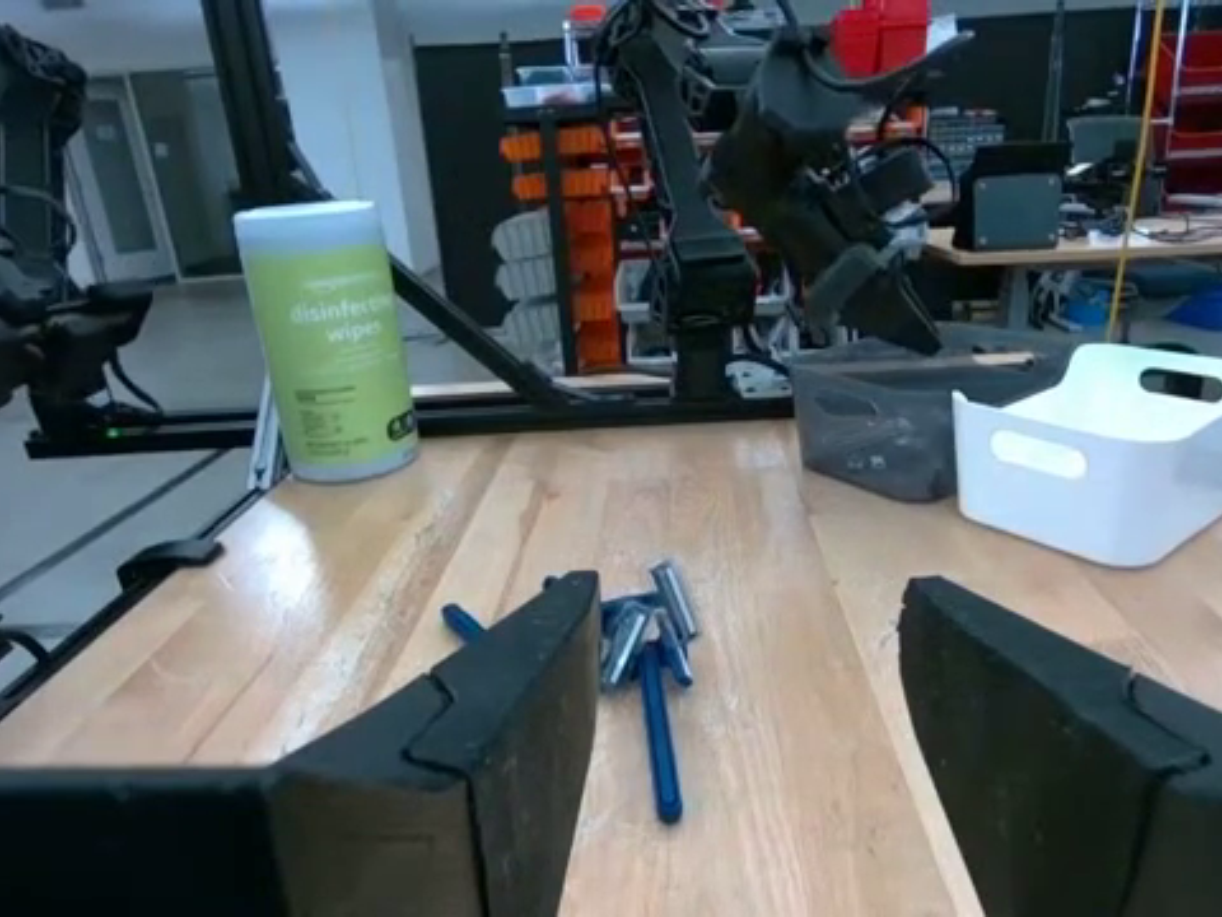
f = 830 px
1. Width of the white-lidded green cup greater than 5 centimeters?
yep
2. Length of the white-lidded green cup?
21.0 centimeters
